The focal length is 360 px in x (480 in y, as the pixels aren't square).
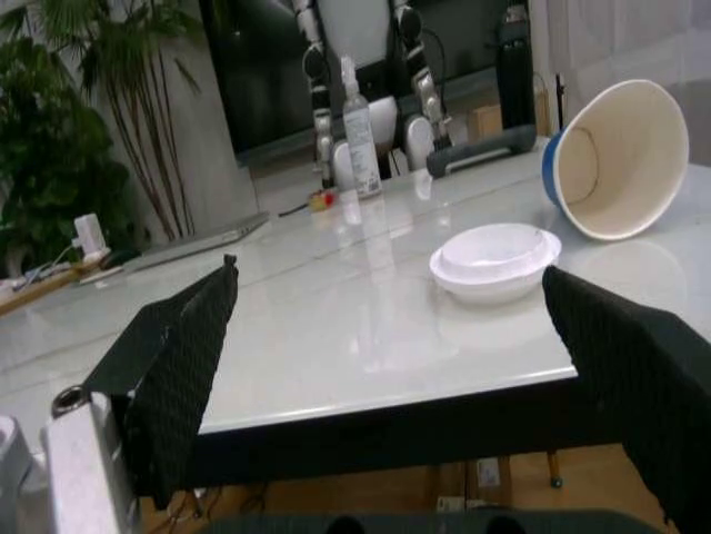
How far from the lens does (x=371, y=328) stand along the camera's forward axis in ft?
0.888

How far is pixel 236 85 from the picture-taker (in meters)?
2.383

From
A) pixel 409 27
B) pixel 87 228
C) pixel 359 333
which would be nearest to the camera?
pixel 359 333

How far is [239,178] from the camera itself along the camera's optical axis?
8.807 ft

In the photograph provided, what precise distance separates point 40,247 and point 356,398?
3.022 meters

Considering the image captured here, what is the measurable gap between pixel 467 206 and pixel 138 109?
2.635 metres

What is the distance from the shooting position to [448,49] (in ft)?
6.944

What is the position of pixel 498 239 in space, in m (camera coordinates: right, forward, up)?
(0.116, 0.287, 0.016)

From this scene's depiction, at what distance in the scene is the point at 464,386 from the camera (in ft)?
0.623

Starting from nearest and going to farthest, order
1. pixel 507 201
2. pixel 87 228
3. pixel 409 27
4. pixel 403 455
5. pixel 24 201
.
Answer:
pixel 403 455
pixel 507 201
pixel 409 27
pixel 87 228
pixel 24 201

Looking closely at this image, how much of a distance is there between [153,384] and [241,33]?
2.584 m

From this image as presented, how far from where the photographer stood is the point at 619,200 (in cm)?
30.4

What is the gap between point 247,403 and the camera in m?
0.234

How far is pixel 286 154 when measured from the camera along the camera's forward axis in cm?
257.7

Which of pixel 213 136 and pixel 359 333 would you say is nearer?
pixel 359 333

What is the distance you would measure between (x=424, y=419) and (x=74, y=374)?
1.200ft

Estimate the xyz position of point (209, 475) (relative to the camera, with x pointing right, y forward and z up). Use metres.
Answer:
(-0.097, 0.239, -0.105)

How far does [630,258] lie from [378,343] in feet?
0.588

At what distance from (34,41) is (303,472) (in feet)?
9.350

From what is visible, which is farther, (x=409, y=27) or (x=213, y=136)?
(x=213, y=136)

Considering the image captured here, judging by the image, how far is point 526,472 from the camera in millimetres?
1113

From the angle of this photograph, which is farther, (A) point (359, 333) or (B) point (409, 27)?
(B) point (409, 27)

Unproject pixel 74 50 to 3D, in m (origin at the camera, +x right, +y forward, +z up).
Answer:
(-1.907, 2.437, 1.108)
